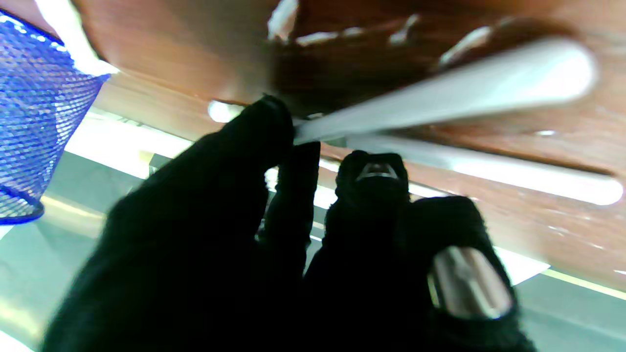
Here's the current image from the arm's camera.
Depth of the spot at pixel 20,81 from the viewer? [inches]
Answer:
5.2
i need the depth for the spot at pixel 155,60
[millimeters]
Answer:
119
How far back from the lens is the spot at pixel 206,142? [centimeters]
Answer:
7.7
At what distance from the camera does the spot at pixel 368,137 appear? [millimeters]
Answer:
103
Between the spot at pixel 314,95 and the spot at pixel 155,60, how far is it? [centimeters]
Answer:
8.0
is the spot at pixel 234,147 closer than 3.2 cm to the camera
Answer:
No
